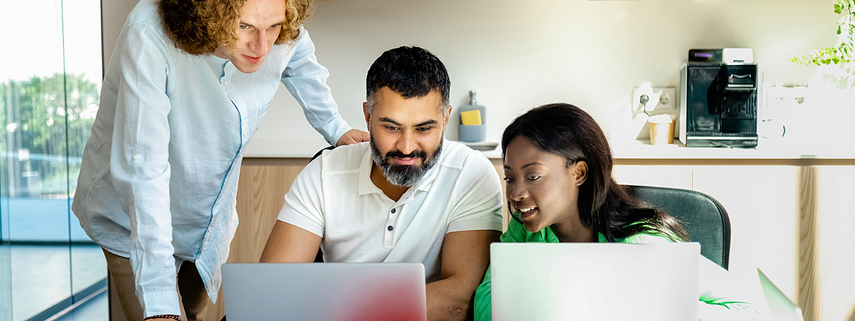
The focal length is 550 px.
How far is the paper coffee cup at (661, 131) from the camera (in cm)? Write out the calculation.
Endpoints: (661, 114), (661, 144)
Real size ≈ 13.3 cm
Size in the image = 144 − 114 = 30 px
Depth = focal length × real size ÷ size in the image = 550 × 13.3 ÷ 30 = 243.8 cm
